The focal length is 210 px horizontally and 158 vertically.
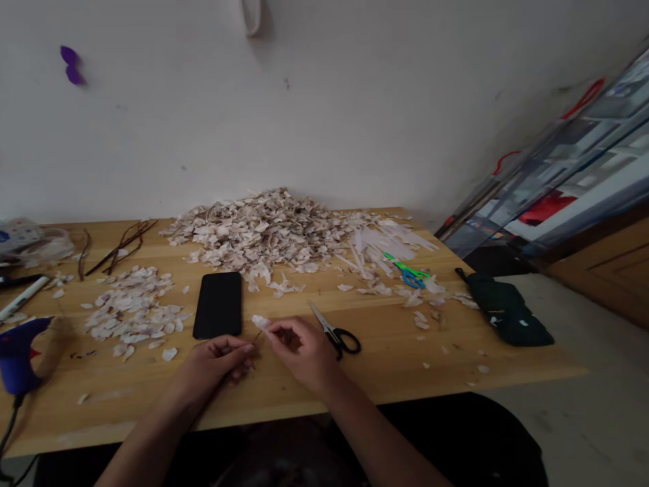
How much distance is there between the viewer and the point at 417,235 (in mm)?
646

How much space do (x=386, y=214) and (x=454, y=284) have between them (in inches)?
12.49

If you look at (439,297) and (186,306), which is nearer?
(186,306)

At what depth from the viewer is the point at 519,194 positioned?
1.903 meters

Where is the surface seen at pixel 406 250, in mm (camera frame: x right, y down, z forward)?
(199, 24, 591)

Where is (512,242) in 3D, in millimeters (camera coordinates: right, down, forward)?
(1292, -5, 1807)

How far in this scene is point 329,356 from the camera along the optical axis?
0.291 m

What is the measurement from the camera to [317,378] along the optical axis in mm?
273

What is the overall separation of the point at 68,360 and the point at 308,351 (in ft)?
1.238

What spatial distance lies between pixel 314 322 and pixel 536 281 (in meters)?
1.721

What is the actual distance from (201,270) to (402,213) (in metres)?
0.643

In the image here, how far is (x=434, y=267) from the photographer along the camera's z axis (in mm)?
558

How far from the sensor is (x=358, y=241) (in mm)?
590

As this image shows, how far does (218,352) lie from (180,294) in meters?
0.179

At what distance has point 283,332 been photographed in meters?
0.329

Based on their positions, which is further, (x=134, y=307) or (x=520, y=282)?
(x=520, y=282)

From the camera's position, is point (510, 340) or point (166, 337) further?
point (510, 340)

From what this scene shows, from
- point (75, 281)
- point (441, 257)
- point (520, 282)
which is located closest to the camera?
point (75, 281)

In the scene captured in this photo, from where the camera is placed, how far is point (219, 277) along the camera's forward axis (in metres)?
0.415

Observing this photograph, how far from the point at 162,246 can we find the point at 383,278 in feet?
1.780

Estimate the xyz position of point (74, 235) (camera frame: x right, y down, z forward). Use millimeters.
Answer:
(-668, -29, 457)

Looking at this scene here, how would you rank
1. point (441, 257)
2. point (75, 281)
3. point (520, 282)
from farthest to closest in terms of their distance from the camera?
point (520, 282) > point (441, 257) > point (75, 281)

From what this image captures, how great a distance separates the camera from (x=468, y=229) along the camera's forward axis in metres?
1.837
